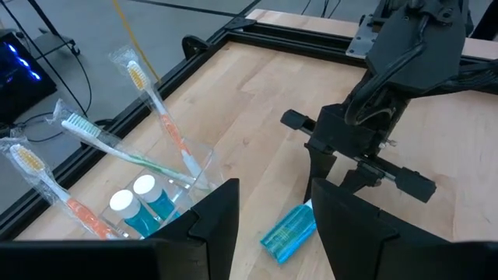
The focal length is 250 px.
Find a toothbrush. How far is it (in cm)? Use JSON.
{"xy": [138, 77], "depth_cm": 26.1}
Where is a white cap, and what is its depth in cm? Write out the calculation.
Position in the image: (125, 204)
Edge pixels: (114, 193), (135, 214)
Size in the image = sqrt((135 - 114)^2 + (214 - 193)^2) = 30 px
True size: about 2.9 cm
Distance = focal length * true size / size in the image = 250 * 2.9 / 30 = 24.2 cm
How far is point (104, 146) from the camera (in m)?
0.249
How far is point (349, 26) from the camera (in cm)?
57.6
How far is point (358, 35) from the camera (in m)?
0.523
